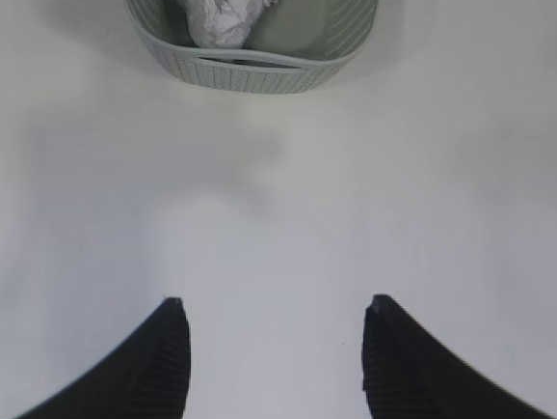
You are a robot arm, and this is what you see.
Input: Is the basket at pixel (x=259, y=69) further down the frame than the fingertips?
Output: No.
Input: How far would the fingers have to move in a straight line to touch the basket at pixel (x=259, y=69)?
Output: Something like 202 mm.
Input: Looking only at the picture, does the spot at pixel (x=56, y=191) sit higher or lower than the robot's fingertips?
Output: In the picture, the spot at pixel (x=56, y=191) appears higher than the robot's fingertips.
